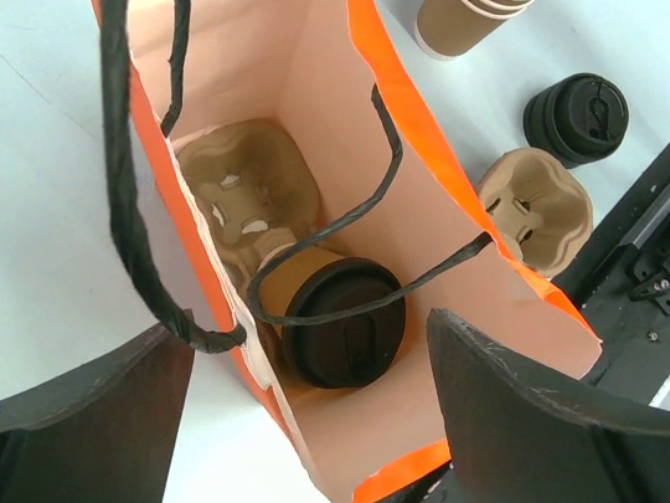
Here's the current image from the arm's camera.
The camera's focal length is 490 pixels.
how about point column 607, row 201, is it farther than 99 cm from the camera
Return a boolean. False
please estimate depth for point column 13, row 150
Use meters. I'd estimate 0.377 m.
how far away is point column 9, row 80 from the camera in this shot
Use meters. That's 0.385 m.
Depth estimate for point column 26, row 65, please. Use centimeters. Around 39.1 cm.
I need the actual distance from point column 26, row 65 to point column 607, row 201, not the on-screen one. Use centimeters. roughly 58.0 cm
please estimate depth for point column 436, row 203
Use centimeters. About 21.7 cm.
